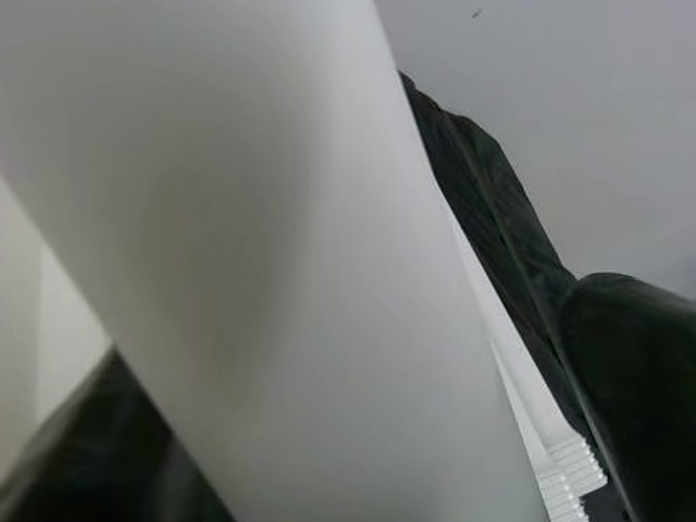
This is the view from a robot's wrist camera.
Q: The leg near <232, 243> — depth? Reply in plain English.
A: Estimated at 0.071 m.
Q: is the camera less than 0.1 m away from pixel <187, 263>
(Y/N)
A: Y
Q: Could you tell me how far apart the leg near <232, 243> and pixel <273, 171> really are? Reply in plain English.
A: approx 0.010 m
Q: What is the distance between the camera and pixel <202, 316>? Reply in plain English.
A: Looks like 0.070 m.
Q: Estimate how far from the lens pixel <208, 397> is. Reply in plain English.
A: It's roughly 0.068 m from the lens.
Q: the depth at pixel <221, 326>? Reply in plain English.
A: It's roughly 0.070 m from the lens.
